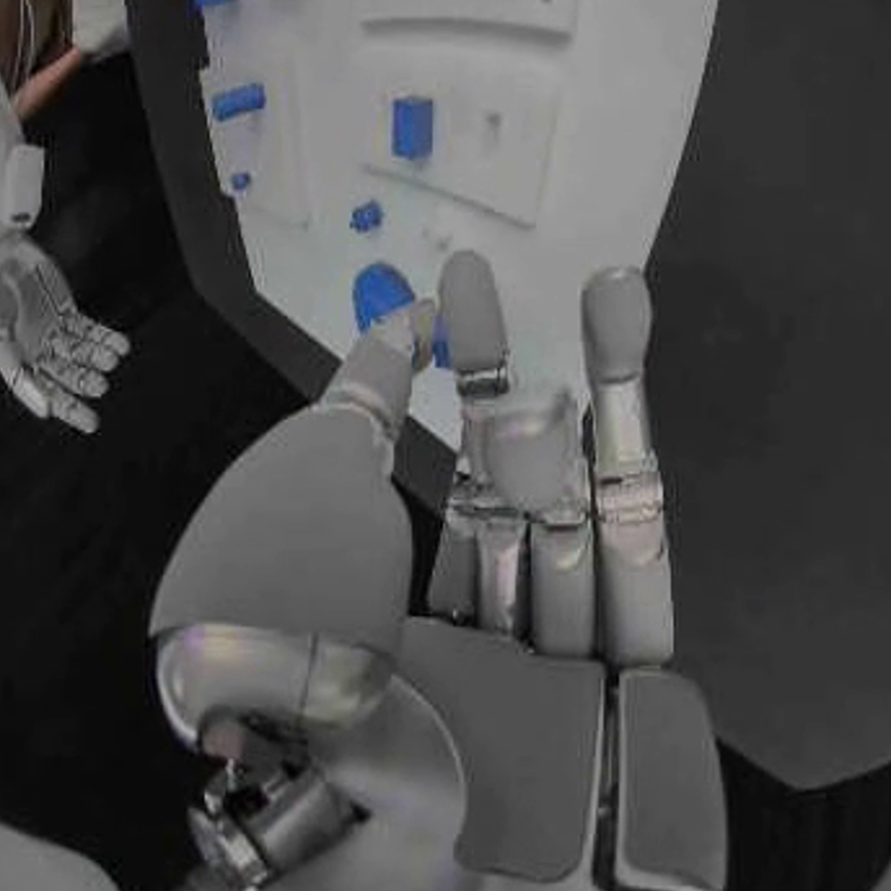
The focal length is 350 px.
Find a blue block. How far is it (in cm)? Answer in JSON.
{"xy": [413, 115], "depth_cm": 12.9}
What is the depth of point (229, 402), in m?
0.745
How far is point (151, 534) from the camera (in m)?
0.581
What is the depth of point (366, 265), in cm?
23.2
